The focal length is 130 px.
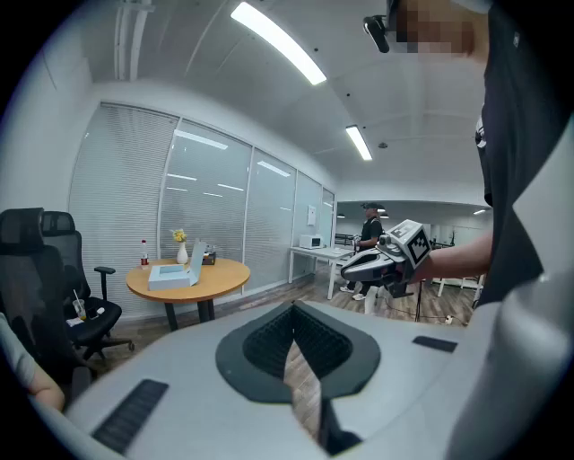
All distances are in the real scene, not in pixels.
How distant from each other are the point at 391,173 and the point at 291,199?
3.044m

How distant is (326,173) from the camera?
362.4 cm

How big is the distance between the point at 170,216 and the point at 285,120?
254.4 cm

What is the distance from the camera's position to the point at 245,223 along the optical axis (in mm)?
1933

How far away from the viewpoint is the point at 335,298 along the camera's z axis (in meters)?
2.041

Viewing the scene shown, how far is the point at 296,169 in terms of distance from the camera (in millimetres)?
2665

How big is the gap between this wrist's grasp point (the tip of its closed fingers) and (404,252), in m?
0.249

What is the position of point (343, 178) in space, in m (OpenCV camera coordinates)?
(1.768, -1.727, 4.059)

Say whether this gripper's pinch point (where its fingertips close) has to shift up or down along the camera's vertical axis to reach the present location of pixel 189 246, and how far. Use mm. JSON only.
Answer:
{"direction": "down", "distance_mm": 129}

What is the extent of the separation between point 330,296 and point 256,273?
1259 millimetres

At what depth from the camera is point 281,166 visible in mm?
2367

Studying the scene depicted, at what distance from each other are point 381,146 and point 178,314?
4211 millimetres

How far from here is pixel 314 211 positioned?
325.5 centimetres

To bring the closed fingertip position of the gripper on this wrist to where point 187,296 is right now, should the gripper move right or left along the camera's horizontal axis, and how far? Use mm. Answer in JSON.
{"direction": "left", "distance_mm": 542}

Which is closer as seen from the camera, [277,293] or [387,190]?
[277,293]

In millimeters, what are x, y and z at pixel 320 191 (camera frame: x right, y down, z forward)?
(840, -1042, 3431)

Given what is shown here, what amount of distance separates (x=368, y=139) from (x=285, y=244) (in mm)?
3284

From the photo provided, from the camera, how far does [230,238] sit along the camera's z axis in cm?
177.1

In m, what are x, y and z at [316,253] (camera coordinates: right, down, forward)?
(0.460, 0.379, 2.223)

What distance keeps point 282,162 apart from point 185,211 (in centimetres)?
187.0

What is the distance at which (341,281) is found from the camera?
2802 mm

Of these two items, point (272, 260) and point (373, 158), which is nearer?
point (272, 260)

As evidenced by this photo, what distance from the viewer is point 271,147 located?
7.149 ft

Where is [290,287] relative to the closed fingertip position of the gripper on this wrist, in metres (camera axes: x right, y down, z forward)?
(0.017, 1.014, 2.317)

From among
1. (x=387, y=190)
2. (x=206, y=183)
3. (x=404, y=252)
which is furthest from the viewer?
(x=387, y=190)

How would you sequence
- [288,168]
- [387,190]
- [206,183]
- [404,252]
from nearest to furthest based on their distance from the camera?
[404,252] < [206,183] < [288,168] < [387,190]

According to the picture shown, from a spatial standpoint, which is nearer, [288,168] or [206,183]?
[206,183]
